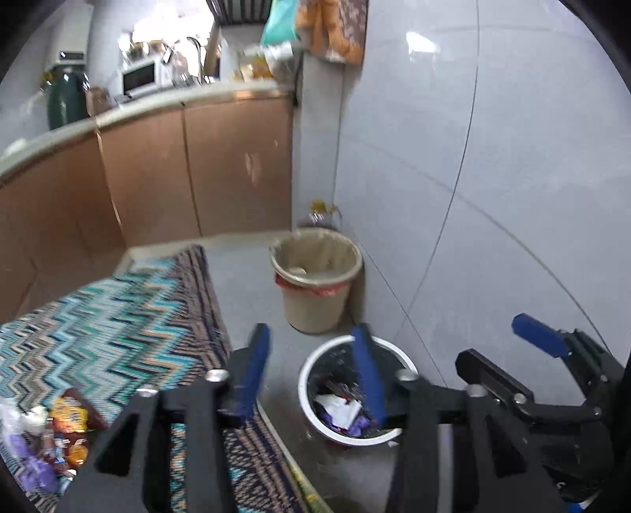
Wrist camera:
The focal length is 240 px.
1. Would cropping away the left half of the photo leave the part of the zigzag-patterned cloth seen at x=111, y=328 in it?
no
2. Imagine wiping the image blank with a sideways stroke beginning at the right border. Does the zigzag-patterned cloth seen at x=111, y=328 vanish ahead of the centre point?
no
